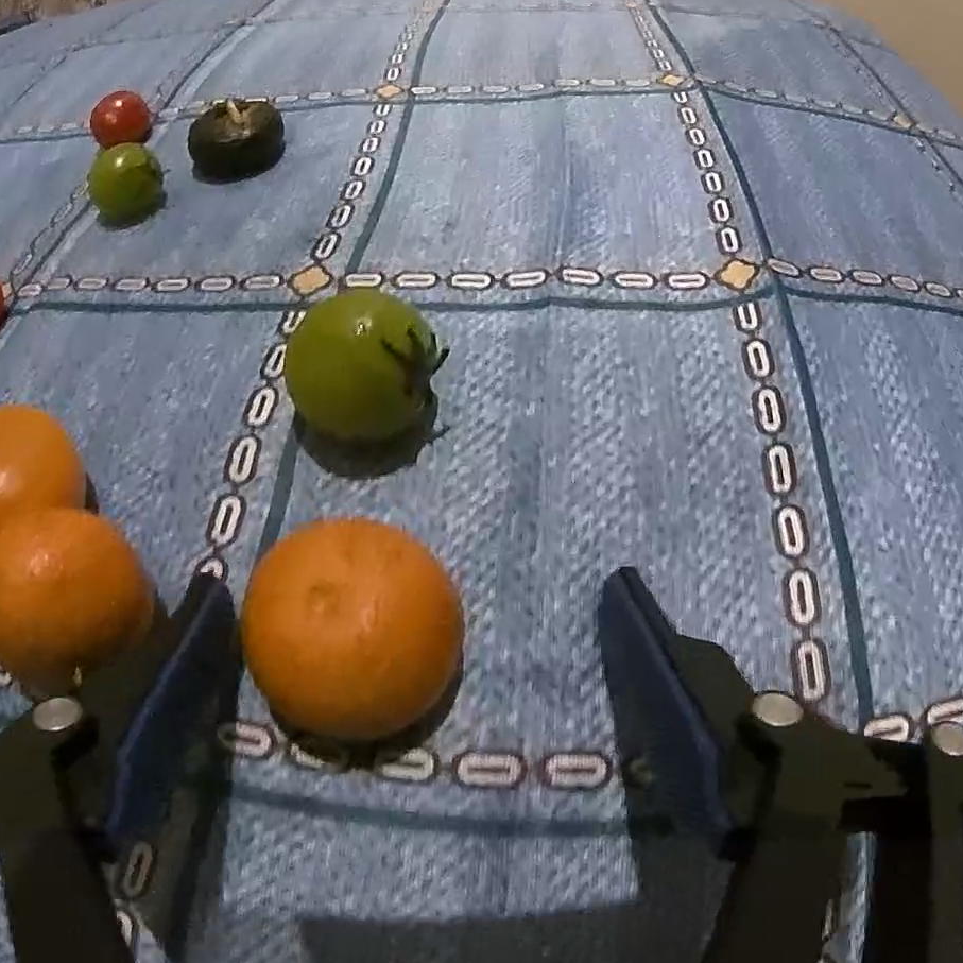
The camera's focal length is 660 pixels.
Prompt: Given that the orange at (348, 618) won't move, must the blue patterned cloth at (773, 349) go left or right to reach it?
Response: left

Prompt: Is the measured width of the orange at (348, 618) above 1.9 centimeters?
Response: yes

Prompt: depth relative to the camera, the blue patterned cloth at (773, 349) vs the orange at (348, 618): farther or closer?
Response: farther

Prompt: Picture-wise, is the blue patterned cloth at (773, 349) up or down from the orange at (348, 618)?
Response: up

